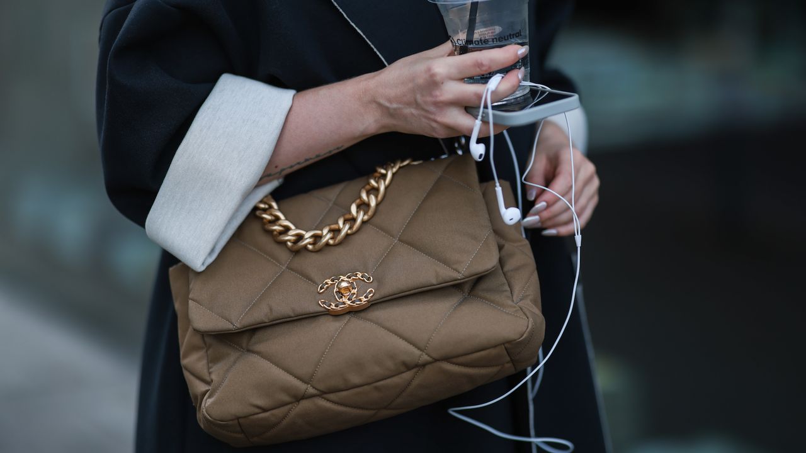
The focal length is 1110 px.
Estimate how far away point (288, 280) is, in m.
0.937
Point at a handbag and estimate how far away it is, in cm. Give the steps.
Position in the image: (357, 306)
Edge pixels: (183, 367), (528, 245)
Apparent size = √((528 − 183)² + (367 − 245)²) = 366 px
Actual size ≈ 30.6 cm
Distance from the camera = focal length × actual size / apparent size = 1110 × 30.6 / 366 = 92.8 cm
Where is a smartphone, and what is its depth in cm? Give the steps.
Position in the image: (530, 107)
Edge pixels: (473, 117), (578, 98)
Apparent size = √((578 − 473)² + (117 − 98)²) = 107 px
Actual size ≈ 8.3 cm
Distance from the camera = focal length × actual size / apparent size = 1110 × 8.3 / 107 = 86.1 cm
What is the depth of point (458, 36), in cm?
87.6
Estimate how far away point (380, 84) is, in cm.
91.6
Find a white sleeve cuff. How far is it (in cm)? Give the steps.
Position in the image: (218, 169)
Edge pixels: (175, 255), (262, 83)
Apparent size = √((262 − 175)² + (255 − 83)²) = 193 px
Actual size ≈ 16.3 cm
Distance from the camera = focal length × actual size / apparent size = 1110 × 16.3 / 193 = 93.7 cm
